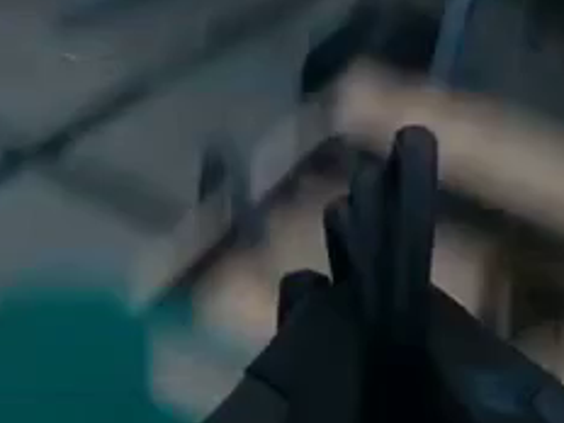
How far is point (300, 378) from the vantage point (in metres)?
0.074

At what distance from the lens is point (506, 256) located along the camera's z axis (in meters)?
0.569

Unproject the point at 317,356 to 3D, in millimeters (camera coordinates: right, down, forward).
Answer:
(4, 14, 79)

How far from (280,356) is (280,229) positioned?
496 millimetres

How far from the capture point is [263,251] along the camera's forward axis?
556 mm

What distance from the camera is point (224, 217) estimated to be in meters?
0.566

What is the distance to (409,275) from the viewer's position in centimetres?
9.3

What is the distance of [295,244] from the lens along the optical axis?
0.569 metres

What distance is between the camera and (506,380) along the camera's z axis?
0.074 metres

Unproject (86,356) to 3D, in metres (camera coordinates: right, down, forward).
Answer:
(-0.081, 0.060, 0.333)

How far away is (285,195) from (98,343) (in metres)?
0.291

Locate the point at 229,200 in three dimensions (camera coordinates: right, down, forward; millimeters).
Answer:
(-38, -8, 584)

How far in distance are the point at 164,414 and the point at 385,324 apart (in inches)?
10.44

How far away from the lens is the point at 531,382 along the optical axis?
0.242 feet

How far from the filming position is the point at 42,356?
0.324 metres

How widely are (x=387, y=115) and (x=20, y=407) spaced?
503 millimetres
